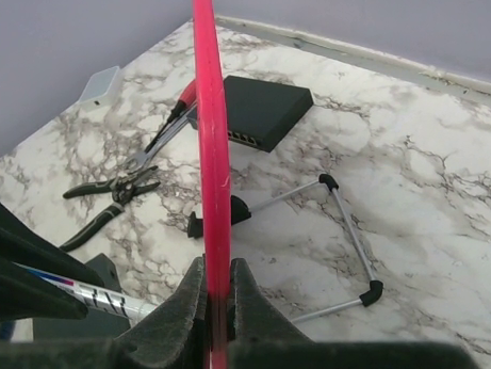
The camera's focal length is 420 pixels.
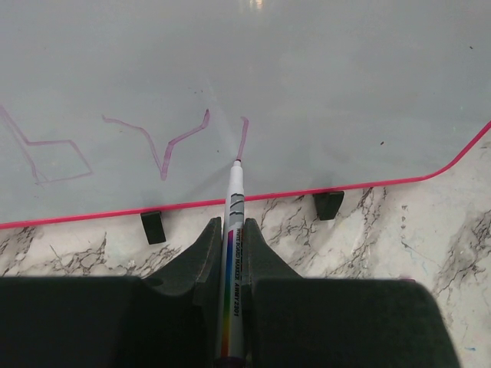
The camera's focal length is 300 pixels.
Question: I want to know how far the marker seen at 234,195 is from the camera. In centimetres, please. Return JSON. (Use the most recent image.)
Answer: {"result_cm": 16}

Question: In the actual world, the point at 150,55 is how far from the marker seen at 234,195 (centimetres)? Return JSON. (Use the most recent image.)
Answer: {"result_cm": 8}

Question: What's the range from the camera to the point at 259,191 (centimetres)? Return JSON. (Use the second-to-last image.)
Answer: {"result_cm": 50}

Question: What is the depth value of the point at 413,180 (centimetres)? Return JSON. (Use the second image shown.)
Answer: {"result_cm": 26}

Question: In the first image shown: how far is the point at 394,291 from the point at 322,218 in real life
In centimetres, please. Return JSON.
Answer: {"result_cm": 11}

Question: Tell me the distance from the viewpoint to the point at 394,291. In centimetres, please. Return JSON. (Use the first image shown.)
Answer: {"result_cm": 35}

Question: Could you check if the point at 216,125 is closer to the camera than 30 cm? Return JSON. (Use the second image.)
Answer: {"result": true}

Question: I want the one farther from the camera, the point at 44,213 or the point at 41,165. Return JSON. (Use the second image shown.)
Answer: {"result": "point at 44,213"}

